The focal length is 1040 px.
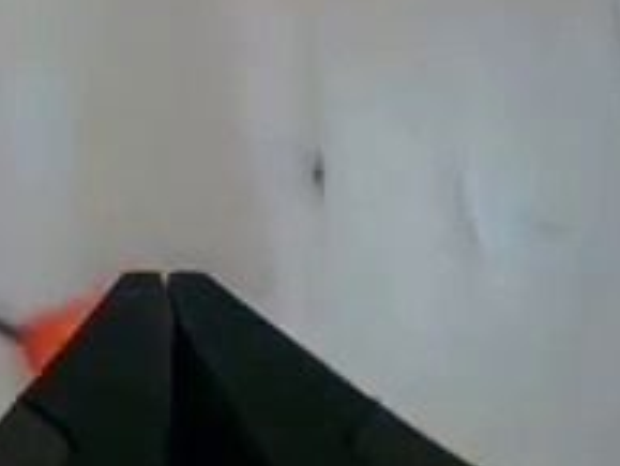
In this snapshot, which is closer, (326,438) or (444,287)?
(326,438)

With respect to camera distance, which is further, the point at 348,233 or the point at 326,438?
the point at 348,233

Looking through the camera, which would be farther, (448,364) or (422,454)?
(448,364)

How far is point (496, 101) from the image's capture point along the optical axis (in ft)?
0.836

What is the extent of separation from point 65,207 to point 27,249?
0.013m

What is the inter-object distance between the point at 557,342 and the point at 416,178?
0.047 m

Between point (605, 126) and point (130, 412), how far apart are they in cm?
20.6

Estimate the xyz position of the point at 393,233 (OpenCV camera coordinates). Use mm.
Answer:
(17, 0, 246)

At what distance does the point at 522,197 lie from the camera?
254 millimetres

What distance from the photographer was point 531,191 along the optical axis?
25.4 cm

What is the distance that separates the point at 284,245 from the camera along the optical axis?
241mm

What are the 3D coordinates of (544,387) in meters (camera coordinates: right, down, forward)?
(0.049, 0.033, 0.250)

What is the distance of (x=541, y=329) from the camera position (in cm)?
25.1

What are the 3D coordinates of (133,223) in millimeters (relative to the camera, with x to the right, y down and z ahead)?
(-40, -2, 234)

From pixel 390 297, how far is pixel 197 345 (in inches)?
6.34

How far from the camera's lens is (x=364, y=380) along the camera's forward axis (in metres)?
0.242

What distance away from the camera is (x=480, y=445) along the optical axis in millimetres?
245

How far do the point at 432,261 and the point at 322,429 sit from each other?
177 millimetres

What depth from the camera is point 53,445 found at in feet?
0.221

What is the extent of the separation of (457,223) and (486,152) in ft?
0.059

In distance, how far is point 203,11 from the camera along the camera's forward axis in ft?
0.796
